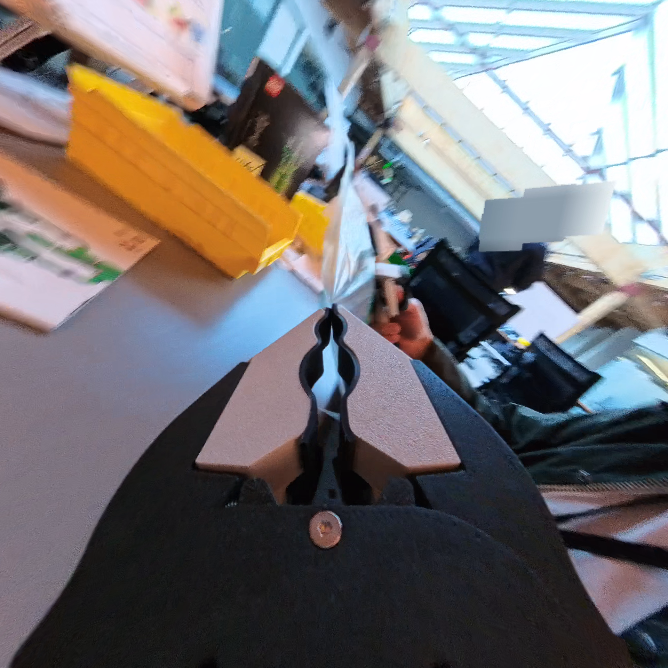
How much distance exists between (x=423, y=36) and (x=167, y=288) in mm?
7137

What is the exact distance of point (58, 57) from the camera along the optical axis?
1.419m

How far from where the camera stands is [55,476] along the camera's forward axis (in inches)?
6.11

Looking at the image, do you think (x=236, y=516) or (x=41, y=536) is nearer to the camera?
(x=236, y=516)

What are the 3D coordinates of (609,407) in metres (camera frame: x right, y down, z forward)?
(4.617, 1.238, 4.693)

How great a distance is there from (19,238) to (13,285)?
0.211ft

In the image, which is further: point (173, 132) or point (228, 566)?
point (173, 132)

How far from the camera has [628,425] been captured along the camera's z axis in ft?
1.087

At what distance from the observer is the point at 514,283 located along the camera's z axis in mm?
1594

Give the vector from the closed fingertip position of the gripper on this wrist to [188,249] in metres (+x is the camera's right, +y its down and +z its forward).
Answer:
(-0.209, -0.107, 0.252)

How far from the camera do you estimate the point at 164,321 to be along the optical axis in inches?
11.11

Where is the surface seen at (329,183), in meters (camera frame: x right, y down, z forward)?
(-0.024, -0.772, 1.435)

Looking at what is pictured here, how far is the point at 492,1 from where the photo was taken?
448.8cm

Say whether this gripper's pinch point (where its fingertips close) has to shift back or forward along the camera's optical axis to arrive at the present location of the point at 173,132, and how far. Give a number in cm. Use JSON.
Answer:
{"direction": "forward", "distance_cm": 35.5}

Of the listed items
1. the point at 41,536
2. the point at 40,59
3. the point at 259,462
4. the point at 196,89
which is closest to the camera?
the point at 259,462

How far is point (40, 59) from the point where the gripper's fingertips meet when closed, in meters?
2.240

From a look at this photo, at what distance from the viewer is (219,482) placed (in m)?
0.062

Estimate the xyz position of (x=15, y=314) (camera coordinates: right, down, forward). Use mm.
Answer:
(-223, -14, 197)

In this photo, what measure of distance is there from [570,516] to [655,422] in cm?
14.5

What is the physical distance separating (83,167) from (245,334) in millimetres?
317

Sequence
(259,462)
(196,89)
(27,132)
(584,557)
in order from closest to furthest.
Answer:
1. (259,462)
2. (584,557)
3. (27,132)
4. (196,89)

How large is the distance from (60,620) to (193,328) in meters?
0.285

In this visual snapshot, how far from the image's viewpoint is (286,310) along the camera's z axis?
1.526ft

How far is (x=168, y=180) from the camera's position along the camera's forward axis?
1.199 ft

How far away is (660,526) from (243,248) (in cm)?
52.9

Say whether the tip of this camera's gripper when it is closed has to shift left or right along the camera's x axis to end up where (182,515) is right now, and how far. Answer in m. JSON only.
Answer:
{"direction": "left", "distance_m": 0.030}

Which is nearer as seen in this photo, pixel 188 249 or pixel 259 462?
pixel 259 462
